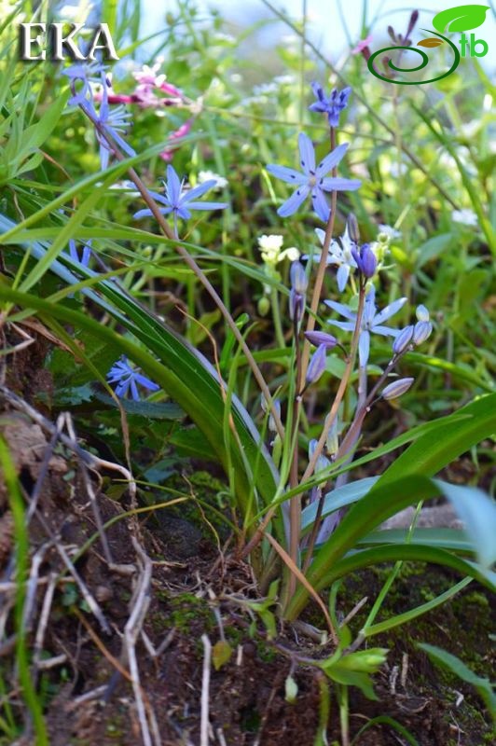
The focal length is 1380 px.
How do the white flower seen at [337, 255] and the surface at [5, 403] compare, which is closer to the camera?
the surface at [5, 403]
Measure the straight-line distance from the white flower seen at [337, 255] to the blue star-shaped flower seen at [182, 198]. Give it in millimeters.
about 45 millimeters
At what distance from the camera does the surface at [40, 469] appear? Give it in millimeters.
about 297 millimeters
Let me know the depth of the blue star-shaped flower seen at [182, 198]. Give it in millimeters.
about 333 millimeters
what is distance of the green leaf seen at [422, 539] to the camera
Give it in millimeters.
about 344 millimeters
